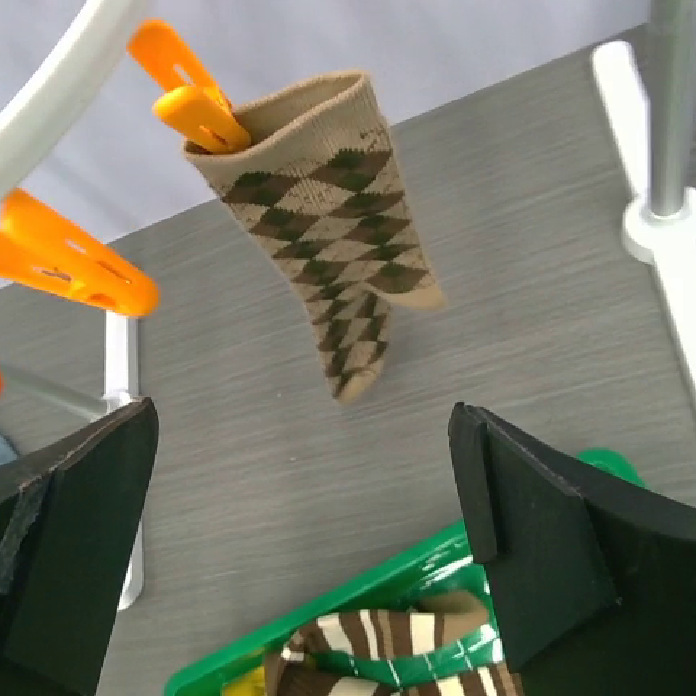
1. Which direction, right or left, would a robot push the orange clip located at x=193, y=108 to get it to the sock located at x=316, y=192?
right
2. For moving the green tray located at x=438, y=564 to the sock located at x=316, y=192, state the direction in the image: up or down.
up
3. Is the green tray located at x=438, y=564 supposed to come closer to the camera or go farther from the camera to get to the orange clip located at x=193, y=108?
closer
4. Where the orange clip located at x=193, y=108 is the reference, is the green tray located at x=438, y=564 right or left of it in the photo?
right
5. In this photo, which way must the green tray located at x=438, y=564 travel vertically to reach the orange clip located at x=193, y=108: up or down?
up
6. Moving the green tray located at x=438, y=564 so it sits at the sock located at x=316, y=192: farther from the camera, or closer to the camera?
closer
